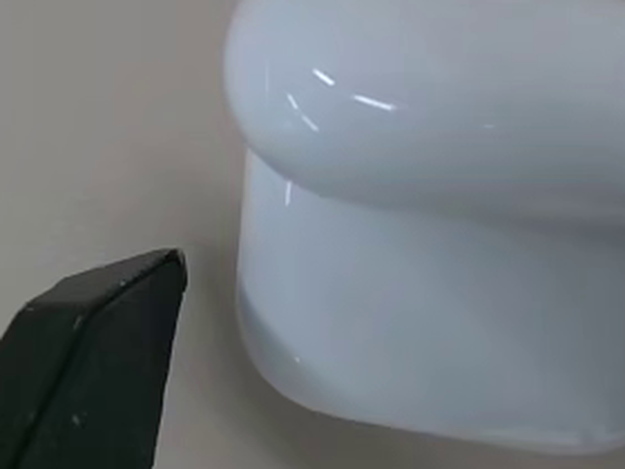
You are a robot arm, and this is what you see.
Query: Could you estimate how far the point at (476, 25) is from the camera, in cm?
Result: I'd say 7.1 centimetres.
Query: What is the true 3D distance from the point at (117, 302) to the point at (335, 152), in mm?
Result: 25 millimetres
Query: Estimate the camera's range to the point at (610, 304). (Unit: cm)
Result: Close to 8.4 centimetres.
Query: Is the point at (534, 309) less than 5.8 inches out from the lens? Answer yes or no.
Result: yes
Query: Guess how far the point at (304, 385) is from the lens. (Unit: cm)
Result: About 9.4 centimetres.
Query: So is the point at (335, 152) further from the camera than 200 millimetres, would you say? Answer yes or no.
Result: no
